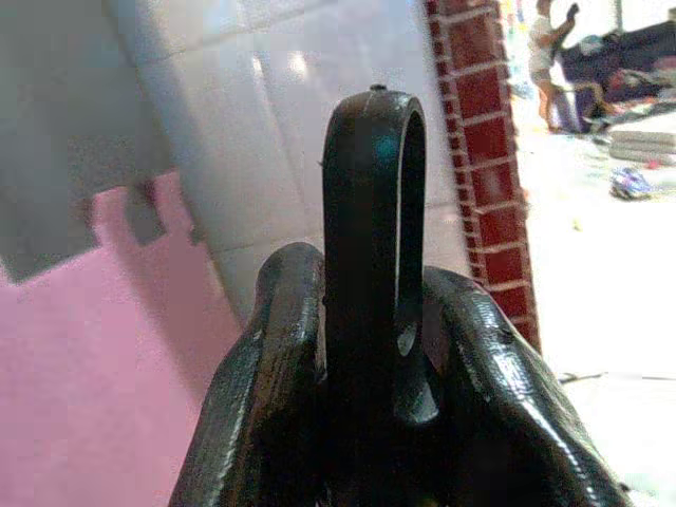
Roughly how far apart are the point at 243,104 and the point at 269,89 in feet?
0.12

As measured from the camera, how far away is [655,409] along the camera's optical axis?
105.6 cm

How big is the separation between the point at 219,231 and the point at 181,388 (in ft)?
0.92

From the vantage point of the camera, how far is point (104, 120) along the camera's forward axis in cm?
35.6

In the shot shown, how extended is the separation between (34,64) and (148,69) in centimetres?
23.2

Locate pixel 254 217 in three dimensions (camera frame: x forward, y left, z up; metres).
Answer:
(0.573, 0.114, 0.045)

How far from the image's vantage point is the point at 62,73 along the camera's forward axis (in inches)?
12.87

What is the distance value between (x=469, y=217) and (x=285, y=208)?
0.23m

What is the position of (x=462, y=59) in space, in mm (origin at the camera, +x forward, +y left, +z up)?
(454, -130, 203)

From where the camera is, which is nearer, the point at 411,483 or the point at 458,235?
the point at 411,483

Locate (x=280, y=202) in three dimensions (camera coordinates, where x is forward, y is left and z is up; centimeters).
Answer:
(56.1, 7.7, 6.3)

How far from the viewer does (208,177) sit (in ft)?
1.84

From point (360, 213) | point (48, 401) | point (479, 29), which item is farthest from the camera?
point (479, 29)

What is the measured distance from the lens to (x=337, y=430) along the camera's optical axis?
2.55 inches

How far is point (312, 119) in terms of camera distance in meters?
0.52

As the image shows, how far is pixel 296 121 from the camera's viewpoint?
51.9 cm

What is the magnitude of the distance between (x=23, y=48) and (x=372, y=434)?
0.36 metres

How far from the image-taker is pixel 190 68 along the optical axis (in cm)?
51.5

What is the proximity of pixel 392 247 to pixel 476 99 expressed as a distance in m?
0.46

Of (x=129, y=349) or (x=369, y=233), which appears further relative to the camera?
(x=129, y=349)

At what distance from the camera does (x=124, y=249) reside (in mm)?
330

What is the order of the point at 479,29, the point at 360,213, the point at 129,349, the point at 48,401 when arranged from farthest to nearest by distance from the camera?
the point at 479,29 → the point at 129,349 → the point at 48,401 → the point at 360,213

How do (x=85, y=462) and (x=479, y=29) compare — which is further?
(x=479, y=29)
